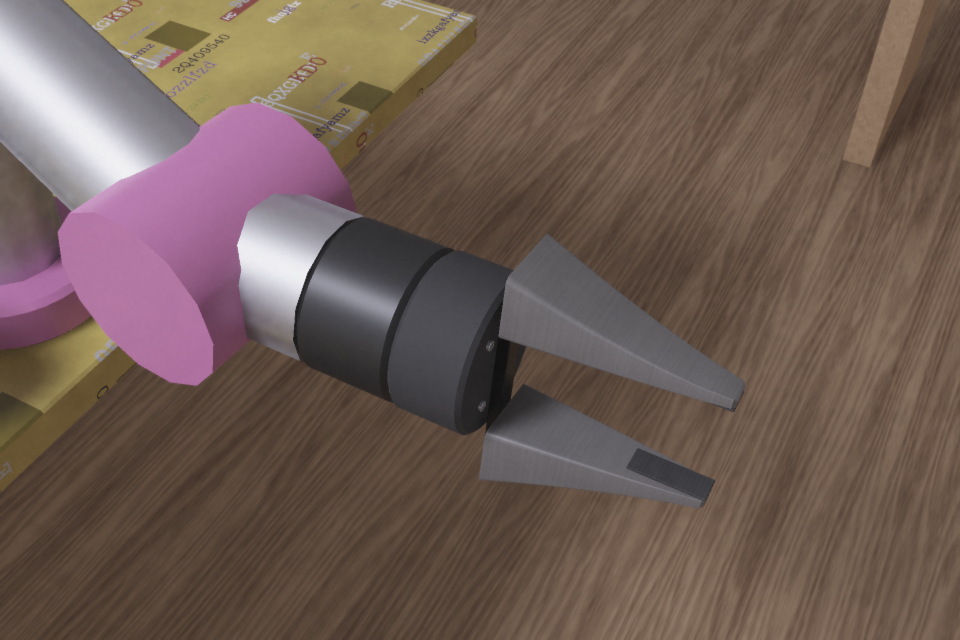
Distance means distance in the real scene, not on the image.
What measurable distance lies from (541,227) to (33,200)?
1.358 metres

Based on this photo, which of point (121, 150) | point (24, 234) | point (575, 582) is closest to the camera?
point (121, 150)

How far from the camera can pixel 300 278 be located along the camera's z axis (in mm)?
472

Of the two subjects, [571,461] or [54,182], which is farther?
[54,182]

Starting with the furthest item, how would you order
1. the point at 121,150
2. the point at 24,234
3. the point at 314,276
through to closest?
the point at 24,234 → the point at 121,150 → the point at 314,276

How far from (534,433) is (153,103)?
0.772 feet

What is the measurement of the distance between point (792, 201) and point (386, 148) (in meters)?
0.771

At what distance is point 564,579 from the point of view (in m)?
1.458

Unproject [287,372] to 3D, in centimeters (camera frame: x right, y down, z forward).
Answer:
(-29.7, 8.1, 171.4)

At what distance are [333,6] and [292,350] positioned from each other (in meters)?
0.626

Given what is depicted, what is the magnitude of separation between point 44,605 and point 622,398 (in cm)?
85.5

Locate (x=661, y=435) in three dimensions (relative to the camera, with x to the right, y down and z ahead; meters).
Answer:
(0.268, 0.170, 1.638)

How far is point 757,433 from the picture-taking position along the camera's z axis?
1645mm

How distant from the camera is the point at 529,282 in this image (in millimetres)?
433

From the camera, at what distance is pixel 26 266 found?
27.50 inches

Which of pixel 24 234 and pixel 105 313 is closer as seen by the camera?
pixel 105 313

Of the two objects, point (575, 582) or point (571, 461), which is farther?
point (575, 582)

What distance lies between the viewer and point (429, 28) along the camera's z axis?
3.310 feet

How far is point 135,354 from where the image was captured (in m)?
0.528

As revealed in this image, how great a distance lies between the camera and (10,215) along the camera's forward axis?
0.671 meters

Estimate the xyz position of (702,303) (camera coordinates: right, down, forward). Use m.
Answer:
(0.370, -0.027, 1.846)

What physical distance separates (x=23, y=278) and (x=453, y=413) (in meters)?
0.375

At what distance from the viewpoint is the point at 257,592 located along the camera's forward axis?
56.46 inches
